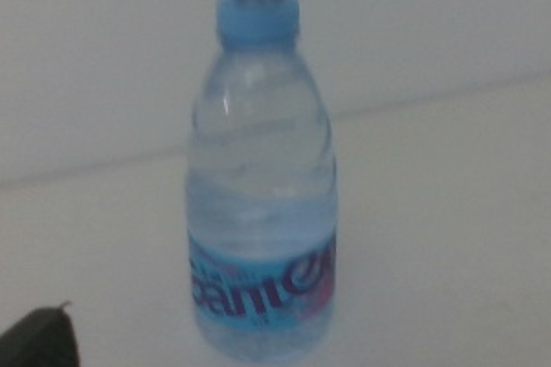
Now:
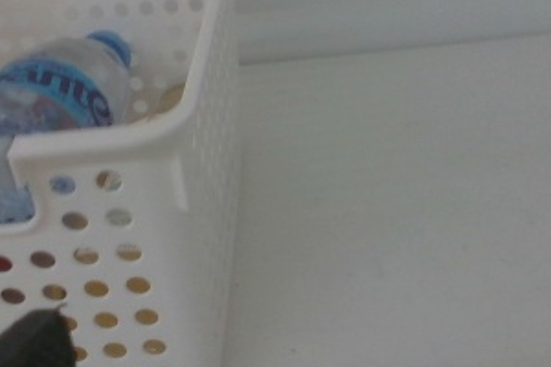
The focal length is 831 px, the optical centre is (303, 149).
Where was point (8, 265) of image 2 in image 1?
out of view
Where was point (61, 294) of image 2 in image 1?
out of view
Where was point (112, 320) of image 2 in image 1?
out of view
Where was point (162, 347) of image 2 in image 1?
out of view
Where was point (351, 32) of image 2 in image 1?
out of view
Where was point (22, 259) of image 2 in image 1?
out of view
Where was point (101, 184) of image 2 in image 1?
out of view
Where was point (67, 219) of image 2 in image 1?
out of view
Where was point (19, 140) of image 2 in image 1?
out of view
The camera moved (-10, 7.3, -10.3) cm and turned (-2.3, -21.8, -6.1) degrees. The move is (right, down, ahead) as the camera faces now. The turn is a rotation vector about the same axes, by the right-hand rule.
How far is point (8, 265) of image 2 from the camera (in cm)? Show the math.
Match in image 1: out of view, so can't triangulate
Depth by eye ≈ 28.7 cm
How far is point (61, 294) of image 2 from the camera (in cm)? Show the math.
Match in image 1: out of view, so can't triangulate
Depth by eye ≈ 29.3 cm
